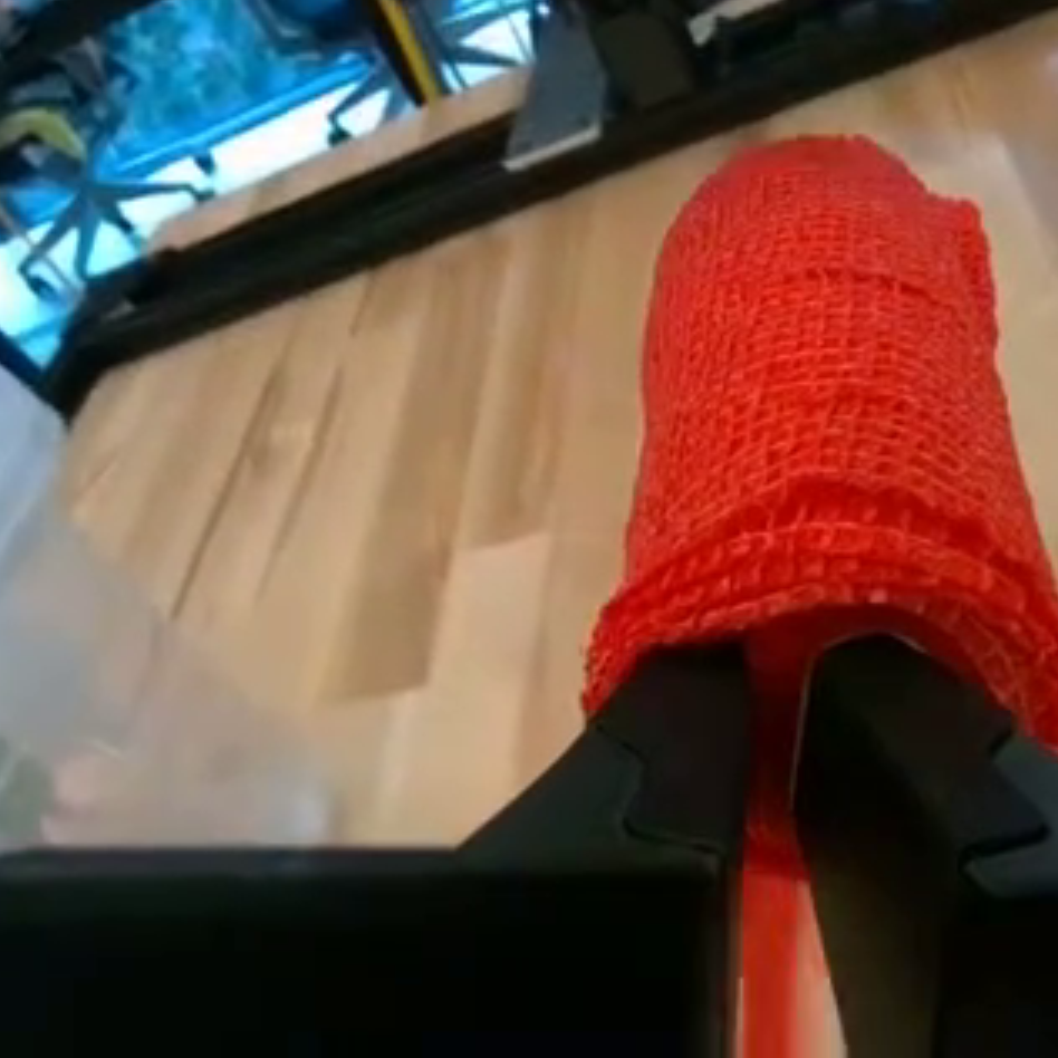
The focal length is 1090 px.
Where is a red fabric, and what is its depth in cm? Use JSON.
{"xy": [832, 523], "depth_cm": 9.4}
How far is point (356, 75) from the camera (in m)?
3.243
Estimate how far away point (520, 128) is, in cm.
55.1
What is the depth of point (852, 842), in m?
0.079
